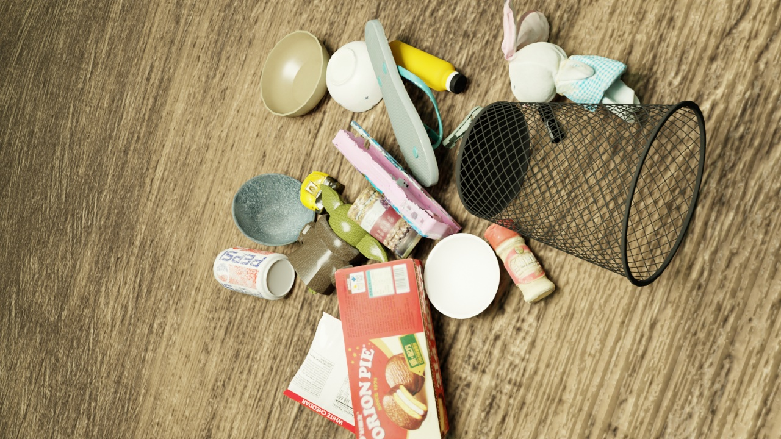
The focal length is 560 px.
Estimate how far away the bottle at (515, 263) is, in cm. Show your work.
Edge pixels: (493, 224), (543, 298)
Real size ~ 11.2 cm
Size in the image = sqrt((543 - 493)**2 + (298 - 224)**2) = 89 px
Depth = focal length * real size / size in the image = 560 * 11.2 / 89 = 70.5 cm
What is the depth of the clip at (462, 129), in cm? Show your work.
Edge pixels: (482, 107), (445, 147)
Real size ~ 7.7 cm
Size in the image = sqrt((482 - 445)**2 + (147 - 107)**2) = 54 px
Depth = focal length * real size / size in the image = 560 * 7.7 / 54 = 79.9 cm
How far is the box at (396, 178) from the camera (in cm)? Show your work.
Edge pixels: (340, 130), (445, 236)
Real size ~ 21.5 cm
Size in the image = sqrt((445 - 340)**2 + (236 - 130)**2) = 149 px
Depth = focal length * real size / size in the image = 560 * 21.5 / 149 = 80.8 cm
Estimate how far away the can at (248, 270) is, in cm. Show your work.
Edge pixels: (213, 265), (295, 279)
Real size ~ 14.3 cm
Size in the image = sqrt((295 - 213)**2 + (279 - 265)**2) = 83 px
Depth = focal length * real size / size in the image = 560 * 14.3 / 83 = 96.5 cm
